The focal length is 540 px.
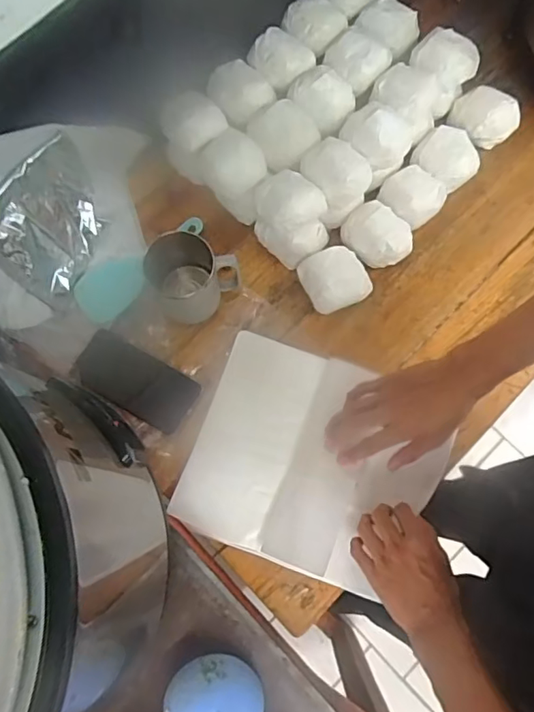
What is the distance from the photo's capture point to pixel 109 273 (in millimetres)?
699

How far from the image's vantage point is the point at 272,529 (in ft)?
2.098

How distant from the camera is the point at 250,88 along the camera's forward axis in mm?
697

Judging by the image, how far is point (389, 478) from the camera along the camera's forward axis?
2.092 feet

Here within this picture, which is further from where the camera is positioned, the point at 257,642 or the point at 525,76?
the point at 525,76

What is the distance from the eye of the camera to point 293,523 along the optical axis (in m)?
0.641

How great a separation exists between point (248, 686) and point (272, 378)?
33.4 centimetres

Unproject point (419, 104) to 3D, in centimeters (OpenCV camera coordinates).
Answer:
(19.5, -32.2, 68.9)

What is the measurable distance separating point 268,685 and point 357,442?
0.265 meters

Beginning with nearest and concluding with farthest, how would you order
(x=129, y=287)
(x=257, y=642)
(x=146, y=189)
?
(x=257, y=642) → (x=129, y=287) → (x=146, y=189)

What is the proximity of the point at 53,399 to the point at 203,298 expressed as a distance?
0.266 meters

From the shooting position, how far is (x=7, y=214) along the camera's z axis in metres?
0.600

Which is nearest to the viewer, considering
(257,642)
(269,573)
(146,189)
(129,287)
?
(257,642)

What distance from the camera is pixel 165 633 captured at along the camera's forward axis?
567 mm

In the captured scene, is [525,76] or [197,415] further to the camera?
[525,76]

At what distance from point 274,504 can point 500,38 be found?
0.721 m

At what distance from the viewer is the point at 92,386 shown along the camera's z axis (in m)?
0.663

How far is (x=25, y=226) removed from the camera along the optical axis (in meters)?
0.621

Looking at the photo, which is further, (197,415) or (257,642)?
(197,415)

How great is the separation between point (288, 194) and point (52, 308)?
0.327 metres

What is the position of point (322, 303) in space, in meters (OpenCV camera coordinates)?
(0.070, -0.066, 0.681)

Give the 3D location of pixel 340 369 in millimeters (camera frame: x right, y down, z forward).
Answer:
(94, 17, 685)

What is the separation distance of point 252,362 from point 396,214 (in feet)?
0.882
